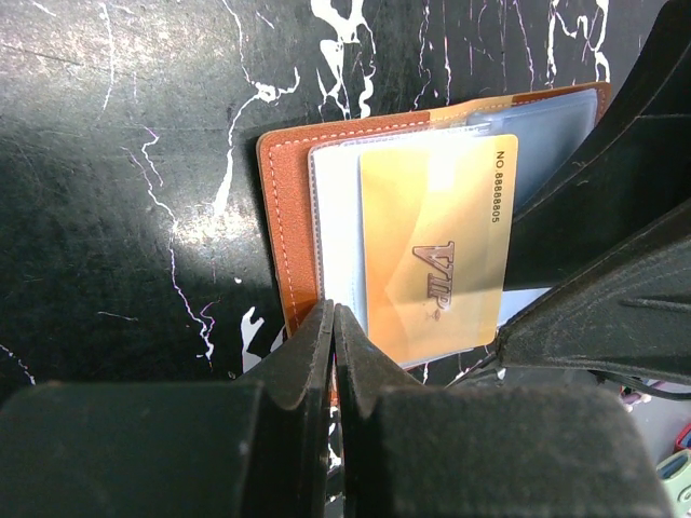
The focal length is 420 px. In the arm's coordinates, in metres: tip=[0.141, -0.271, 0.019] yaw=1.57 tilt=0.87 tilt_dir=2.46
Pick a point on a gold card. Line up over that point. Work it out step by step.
Gold card: pixel (437, 260)
Where the gripper would land: (332, 314)
Gap right in the image ~ 0.034 m
Gap up in the image ~ 0.018 m
Image right, in the arm's axes = (cos(yaw), sin(yaw)) = (cos(1.57), sin(1.57)) = (0.001, 1.000)
Image up, in the arm's axes = (-sin(yaw), cos(yaw)) = (-1.000, 0.001)
Move = gap right * image right + gap up * image up = 0.034 * (0.001, 1.000) + 0.018 * (-1.000, 0.001) = (-0.018, 0.034) m
Goal = tip + move = (0.141, -0.271) + (-0.018, 0.034) = (0.123, -0.237) m
Length of the move = sqrt((-0.018)**2 + 0.034**2) = 0.038 m
Already lined up (within 0.02 m)? 0.038 >= 0.02, so no
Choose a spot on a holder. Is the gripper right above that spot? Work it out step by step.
Holder: pixel (286, 227)
Where the gripper would land: (332, 314)
Gap right in the image ~ -0.017 m
Gap up in the image ~ 0.032 m
Image right, in the arm's axes = (cos(yaw), sin(yaw)) = (cos(1.57), sin(1.57)) = (0.001, 1.000)
Image up, in the arm's axes = (-sin(yaw), cos(yaw)) = (-1.000, 0.001)
Move = gap right * image right + gap up * image up = -0.017 * (0.001, 1.000) + 0.032 * (-1.000, 0.001) = (-0.032, -0.017) m
Goal = tip + move = (0.141, -0.271) + (-0.032, -0.017) = (0.109, -0.288) m
Length of the move = sqrt((-0.032)**2 + (-0.017)**2) = 0.036 m
Lined up (within 0.02 m)? 0.036 >= 0.02, so no
